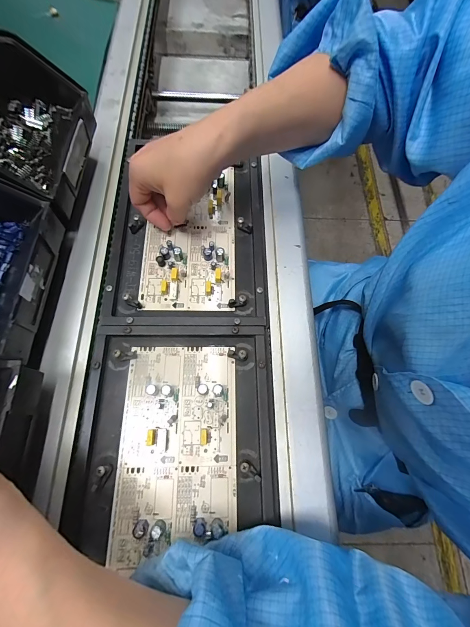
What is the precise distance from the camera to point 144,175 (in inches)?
10.49

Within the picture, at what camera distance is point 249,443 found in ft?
0.869

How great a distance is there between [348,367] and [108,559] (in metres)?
0.333

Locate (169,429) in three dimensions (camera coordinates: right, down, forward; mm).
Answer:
(-61, 107, 264)

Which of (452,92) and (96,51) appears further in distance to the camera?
(96,51)

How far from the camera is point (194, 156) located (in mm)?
250

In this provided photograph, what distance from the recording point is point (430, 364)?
0.226m

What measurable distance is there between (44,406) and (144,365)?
0.299ft

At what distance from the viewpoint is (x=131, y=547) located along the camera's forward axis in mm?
233

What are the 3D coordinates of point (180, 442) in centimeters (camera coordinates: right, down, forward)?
(-5.0, 11.8, 26.1)

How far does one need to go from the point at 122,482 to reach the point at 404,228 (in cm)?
157.4

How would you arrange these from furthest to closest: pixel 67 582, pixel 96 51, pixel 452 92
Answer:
pixel 96 51 > pixel 452 92 > pixel 67 582

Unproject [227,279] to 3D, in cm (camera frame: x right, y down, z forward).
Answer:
(-0.9, -3.8, 32.2)

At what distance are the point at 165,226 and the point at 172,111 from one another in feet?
1.247

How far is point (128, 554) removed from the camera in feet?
0.757

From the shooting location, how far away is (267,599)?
18.1 cm

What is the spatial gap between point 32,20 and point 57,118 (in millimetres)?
260

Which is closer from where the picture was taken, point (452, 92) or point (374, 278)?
point (452, 92)

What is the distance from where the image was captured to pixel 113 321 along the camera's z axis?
0.288 m

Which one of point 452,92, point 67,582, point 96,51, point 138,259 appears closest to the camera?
point 67,582

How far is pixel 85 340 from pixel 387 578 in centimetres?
31.5

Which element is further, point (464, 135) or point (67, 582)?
point (464, 135)

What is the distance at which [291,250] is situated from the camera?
32.8 cm
